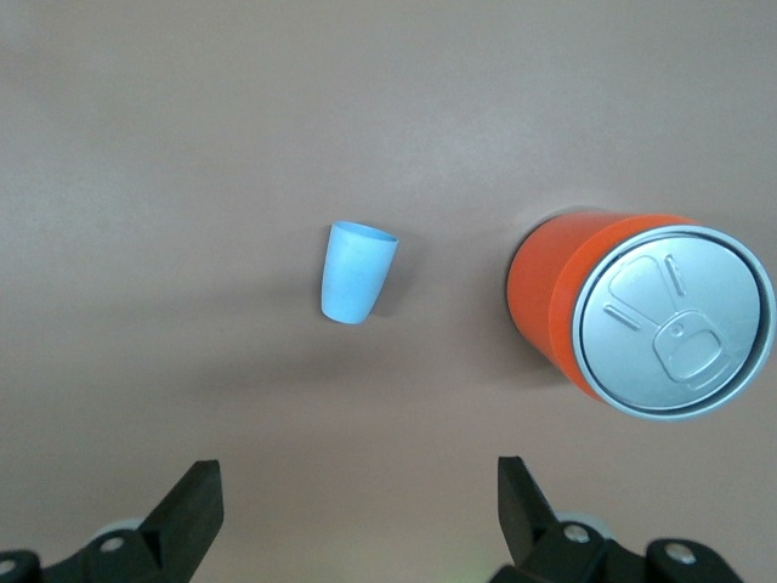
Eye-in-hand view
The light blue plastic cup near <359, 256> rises 7 centimeters from the table.
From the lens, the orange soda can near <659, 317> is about 38 centimeters away.
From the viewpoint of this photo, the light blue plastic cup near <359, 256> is 51 centimeters away.
